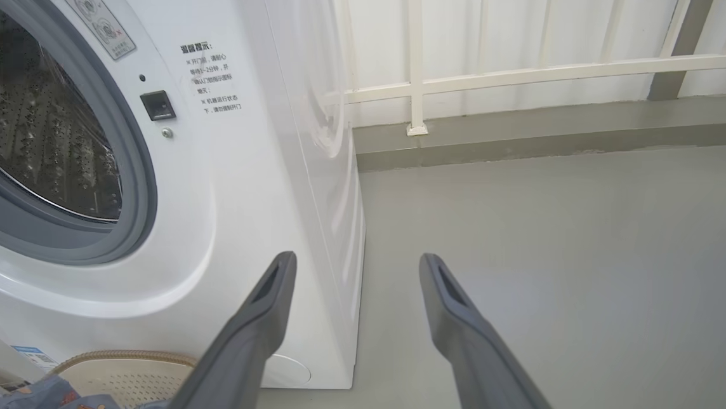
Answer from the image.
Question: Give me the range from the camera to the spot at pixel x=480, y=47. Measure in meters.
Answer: Roughly 0.953 meters from the viewpoint.

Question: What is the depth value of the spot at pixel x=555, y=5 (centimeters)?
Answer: Roughly 87.3 centimeters from the viewpoint.

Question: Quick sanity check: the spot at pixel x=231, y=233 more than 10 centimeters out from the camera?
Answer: yes

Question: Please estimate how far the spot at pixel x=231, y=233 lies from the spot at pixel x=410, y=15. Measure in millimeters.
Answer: Best guess: 828 millimeters.

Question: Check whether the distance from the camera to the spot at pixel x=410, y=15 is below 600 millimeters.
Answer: no

